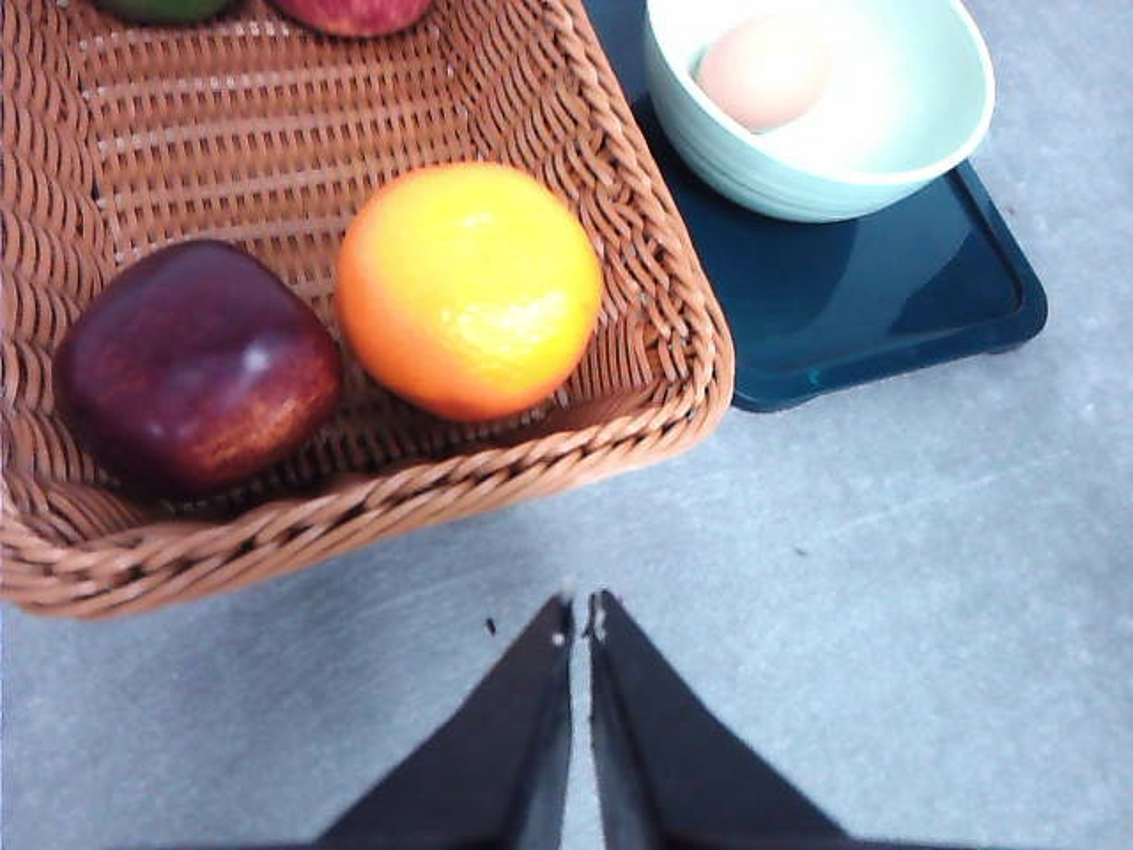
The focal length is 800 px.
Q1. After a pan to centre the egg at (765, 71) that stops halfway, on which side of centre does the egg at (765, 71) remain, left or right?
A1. right

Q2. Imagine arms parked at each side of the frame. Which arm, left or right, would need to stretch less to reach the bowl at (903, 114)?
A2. right

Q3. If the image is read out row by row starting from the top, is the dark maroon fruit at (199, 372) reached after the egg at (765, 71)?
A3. yes

